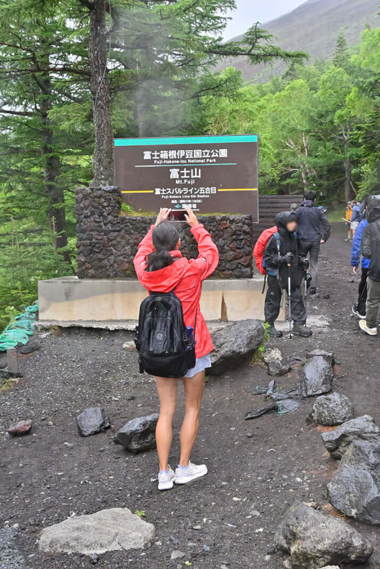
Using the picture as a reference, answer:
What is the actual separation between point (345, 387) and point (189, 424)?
2.65 meters

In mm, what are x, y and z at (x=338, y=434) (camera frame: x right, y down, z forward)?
(1210, 1229, 4180)

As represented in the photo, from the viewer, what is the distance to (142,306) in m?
3.90

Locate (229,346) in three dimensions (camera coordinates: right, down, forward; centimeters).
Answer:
(55, 86, 705)

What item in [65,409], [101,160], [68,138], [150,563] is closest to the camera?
[150,563]

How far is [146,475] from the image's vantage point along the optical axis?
4621 mm

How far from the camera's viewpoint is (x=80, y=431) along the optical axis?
5.76 m

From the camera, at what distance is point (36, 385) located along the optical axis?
7523mm

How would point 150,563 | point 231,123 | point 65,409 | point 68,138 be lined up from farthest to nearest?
point 231,123
point 68,138
point 65,409
point 150,563

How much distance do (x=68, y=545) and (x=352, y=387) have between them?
3762 millimetres

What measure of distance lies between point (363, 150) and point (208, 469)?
21728 mm

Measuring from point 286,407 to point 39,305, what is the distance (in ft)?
19.3

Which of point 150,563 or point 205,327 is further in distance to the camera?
point 205,327

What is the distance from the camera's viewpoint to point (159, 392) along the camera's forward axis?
4.06 meters

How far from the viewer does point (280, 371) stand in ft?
22.3

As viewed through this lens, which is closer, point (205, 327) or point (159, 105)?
point (205, 327)

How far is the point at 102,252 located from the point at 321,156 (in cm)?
3701

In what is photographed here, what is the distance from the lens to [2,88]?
17.3 metres

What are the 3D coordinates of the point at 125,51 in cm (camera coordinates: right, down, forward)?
(-214, -779, 1711)

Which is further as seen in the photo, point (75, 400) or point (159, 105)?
point (159, 105)

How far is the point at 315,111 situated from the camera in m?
41.6

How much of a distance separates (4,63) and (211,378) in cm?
1449

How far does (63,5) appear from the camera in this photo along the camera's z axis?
38.8 feet
